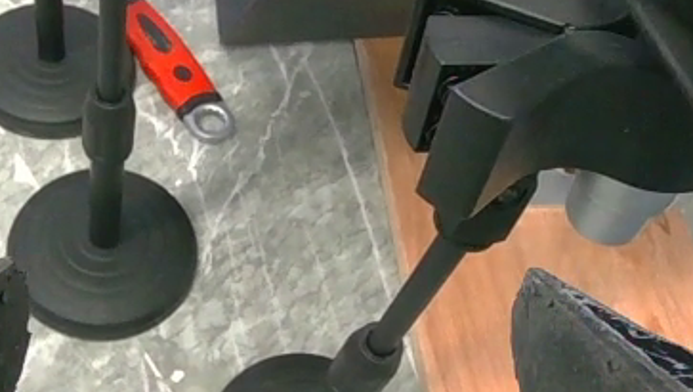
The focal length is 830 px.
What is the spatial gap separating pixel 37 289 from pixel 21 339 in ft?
1.080

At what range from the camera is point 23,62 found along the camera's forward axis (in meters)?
0.527

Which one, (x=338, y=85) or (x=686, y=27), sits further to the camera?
(x=338, y=85)

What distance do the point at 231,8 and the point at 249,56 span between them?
0.205 feet

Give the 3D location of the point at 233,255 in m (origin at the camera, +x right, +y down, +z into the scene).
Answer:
(-0.071, 0.037, 0.510)

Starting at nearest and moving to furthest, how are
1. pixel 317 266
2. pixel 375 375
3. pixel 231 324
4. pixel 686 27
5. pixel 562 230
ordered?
pixel 686 27
pixel 375 375
pixel 231 324
pixel 317 266
pixel 562 230

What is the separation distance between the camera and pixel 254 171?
54.9 centimetres

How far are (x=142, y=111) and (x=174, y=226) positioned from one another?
0.101 m

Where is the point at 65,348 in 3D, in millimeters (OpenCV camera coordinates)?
(-156, 85, 450)

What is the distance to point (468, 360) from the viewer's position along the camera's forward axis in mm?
498

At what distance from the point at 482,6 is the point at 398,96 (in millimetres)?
405

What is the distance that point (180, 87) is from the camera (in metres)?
0.554

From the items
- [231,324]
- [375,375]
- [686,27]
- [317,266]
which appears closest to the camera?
[686,27]

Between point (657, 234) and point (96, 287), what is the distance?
15.13 inches

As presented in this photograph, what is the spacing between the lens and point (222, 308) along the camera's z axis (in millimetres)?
488

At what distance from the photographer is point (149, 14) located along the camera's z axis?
582 mm

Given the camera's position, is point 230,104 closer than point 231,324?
No

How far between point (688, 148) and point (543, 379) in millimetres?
98

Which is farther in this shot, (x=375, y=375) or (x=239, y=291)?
(x=239, y=291)

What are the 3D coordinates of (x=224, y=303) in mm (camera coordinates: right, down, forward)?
(-74, 64, 491)

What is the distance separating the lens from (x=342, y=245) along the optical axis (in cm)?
53.4

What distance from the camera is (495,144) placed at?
0.581 feet

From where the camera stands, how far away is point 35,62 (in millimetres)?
528
